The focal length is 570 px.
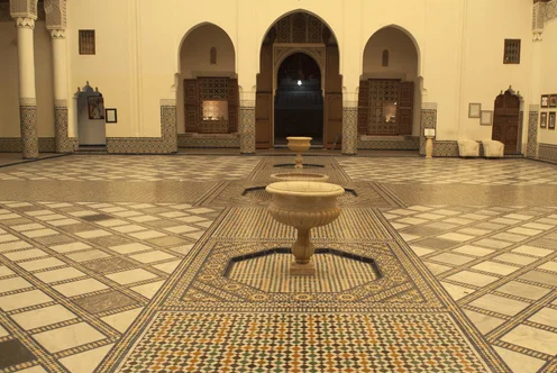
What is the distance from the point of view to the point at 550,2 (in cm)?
1089

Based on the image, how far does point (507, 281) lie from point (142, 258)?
2.27 m

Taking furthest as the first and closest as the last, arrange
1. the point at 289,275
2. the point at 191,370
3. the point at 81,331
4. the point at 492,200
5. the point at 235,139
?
the point at 235,139 → the point at 492,200 → the point at 289,275 → the point at 81,331 → the point at 191,370

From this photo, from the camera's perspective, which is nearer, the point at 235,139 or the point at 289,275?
the point at 289,275

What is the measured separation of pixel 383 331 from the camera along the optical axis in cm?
248

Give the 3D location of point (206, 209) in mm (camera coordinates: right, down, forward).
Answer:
(-701, 224, 5525)

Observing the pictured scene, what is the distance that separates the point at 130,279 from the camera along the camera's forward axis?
3278 millimetres

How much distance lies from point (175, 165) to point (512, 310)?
25.1 ft

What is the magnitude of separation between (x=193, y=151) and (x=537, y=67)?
297 inches

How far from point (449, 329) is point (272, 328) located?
2.61 feet

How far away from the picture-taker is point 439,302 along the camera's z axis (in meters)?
2.86

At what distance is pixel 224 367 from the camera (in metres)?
2.13

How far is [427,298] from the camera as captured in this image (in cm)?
293

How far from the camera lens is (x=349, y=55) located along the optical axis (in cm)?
1181

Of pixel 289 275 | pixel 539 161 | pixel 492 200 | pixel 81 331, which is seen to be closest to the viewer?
pixel 81 331

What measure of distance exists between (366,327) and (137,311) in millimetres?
1097

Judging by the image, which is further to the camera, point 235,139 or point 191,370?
point 235,139

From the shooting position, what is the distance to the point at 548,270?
3470 millimetres

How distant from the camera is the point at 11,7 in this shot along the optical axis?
10.1 m

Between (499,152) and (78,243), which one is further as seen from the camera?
(499,152)

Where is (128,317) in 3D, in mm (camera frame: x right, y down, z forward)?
(-702, 613, 2674)

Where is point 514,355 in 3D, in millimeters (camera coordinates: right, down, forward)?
(951, 680, 2232)

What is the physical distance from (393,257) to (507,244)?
101cm
